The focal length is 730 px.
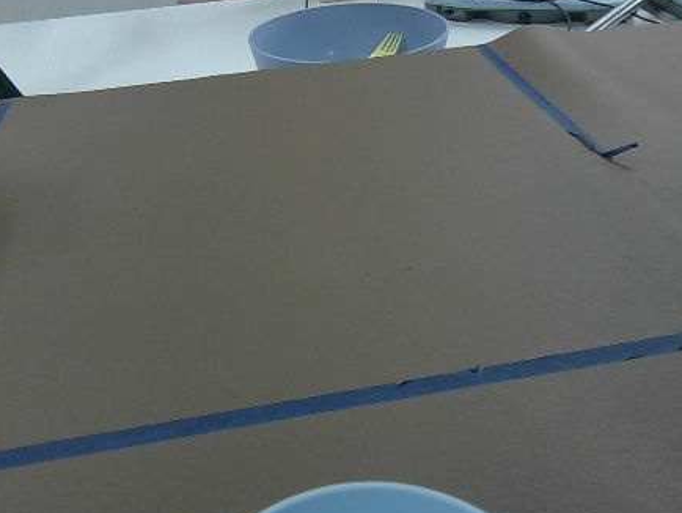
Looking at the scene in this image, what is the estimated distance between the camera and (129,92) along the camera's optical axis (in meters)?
0.596

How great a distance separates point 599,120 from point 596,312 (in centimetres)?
21.3

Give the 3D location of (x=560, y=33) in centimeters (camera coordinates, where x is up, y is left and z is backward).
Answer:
(19.4, -19.2, -63.9)

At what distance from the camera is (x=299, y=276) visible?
1.196 ft

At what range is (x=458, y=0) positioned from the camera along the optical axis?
1034 mm

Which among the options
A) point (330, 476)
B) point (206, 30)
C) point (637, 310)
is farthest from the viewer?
point (206, 30)

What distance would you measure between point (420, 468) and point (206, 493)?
0.249ft

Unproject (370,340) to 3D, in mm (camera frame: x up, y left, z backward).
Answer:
(-37, -13, -319)

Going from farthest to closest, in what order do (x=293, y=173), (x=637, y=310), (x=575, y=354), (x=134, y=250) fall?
(x=293, y=173)
(x=134, y=250)
(x=637, y=310)
(x=575, y=354)

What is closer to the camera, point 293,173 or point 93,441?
point 93,441

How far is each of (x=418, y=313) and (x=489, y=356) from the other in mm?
41

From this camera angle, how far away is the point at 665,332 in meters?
0.310

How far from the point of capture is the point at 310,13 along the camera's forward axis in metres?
0.782

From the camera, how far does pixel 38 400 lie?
302mm

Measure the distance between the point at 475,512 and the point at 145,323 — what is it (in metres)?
0.206

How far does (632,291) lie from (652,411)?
3.00 inches

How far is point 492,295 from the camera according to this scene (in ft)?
1.117

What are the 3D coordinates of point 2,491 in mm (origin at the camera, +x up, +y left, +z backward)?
(-85, 122, -263)

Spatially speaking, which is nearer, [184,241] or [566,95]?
[184,241]

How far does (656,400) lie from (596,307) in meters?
0.059

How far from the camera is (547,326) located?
319mm

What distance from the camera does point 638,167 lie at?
17.11 inches
